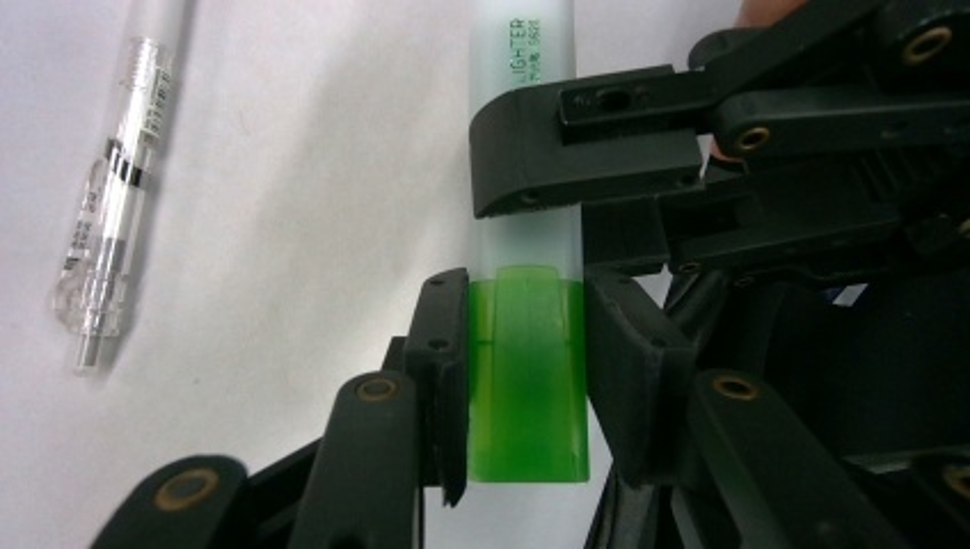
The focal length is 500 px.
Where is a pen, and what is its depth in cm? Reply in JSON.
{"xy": [94, 271], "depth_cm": 13.7}
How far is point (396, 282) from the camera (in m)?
0.167
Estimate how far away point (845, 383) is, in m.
0.246
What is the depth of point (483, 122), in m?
0.084
